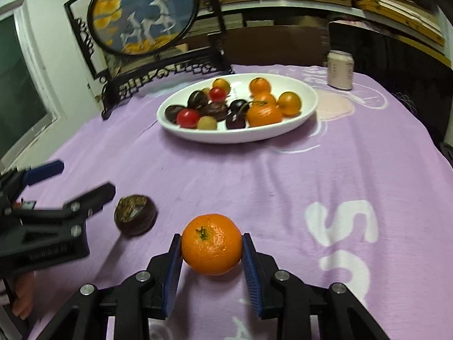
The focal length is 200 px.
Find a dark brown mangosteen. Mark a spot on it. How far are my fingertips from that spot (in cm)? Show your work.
Where the fingertips would meet: pixel (215, 244), depth ~ 12.9 cm
Dark brown mangosteen: pixel (135, 215), depth ~ 16.1 cm
Ahead = object depth - fingertip depth = 16.1 - 12.9 = 3.2 cm
Right of the fingertips ~ -7.0 cm
Down from the fingertips ~ -1.4 cm
Straight-line distance = sqrt(ahead**2 + right**2 + down**2) = sqrt(3.2**2 + (-7.0)**2 + (-1.4)**2) = 7.8 cm
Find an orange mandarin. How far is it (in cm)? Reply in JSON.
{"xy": [212, 244], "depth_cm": 10.3}
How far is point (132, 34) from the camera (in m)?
0.363
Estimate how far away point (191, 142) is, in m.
0.262
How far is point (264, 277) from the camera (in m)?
0.077
